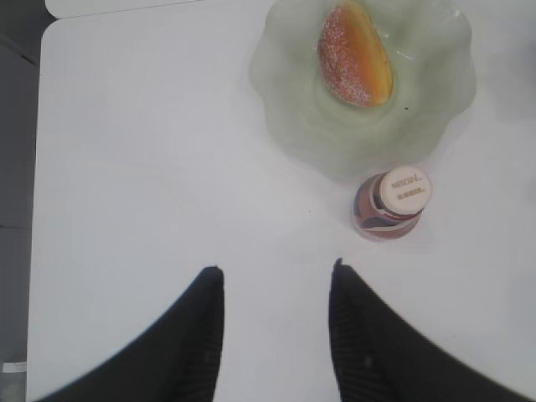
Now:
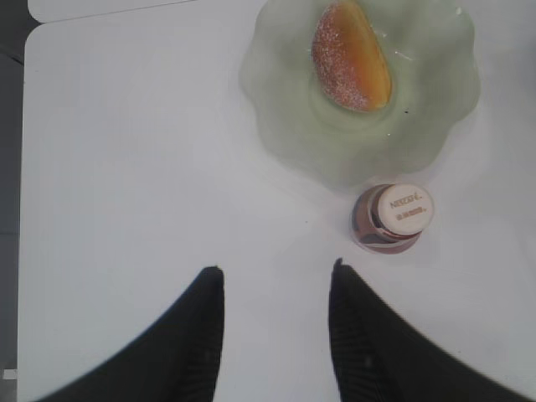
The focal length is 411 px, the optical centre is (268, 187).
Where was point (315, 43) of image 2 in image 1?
[321, 41]
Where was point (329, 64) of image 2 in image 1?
[334, 60]
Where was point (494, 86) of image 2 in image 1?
[490, 85]
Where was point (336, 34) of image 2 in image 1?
[341, 33]
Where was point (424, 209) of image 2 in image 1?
[423, 190]
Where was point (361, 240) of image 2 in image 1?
[362, 226]
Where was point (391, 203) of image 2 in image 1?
[392, 184]
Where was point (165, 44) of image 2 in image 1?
[177, 41]
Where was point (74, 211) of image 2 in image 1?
[87, 198]
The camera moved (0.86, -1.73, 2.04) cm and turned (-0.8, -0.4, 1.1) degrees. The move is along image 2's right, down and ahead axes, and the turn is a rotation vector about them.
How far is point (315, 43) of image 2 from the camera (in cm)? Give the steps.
Match in image 1: (321, 41)
Lens distortion: small
With the camera's turn undone = (321, 41) rotated by (0.8, 0.4, -1.1) degrees = (321, 33)
Parallax in y = 33 - 43 = -10 px
Pixels from centre = 33 - 187 = -154 px
Depth = (focal length × move down - pixels from centre × move ahead) / parallax = (411 × (-1.73) - (-154) × 2.04) / (-10) = (-711.03 - (-314.16)) / (-10) = -396.87 / (-10) = 39.7 cm
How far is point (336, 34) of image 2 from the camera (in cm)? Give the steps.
Match in image 1: (341, 33)
Lens distortion: small
With the camera's turn undone = (341, 33) rotated by (0.8, 0.4, -1.1) degrees = (341, 25)
Parallax in y = 25 - 34 = -9 px, too small to triangulate
Depth by eye ≈ 38.3 cm
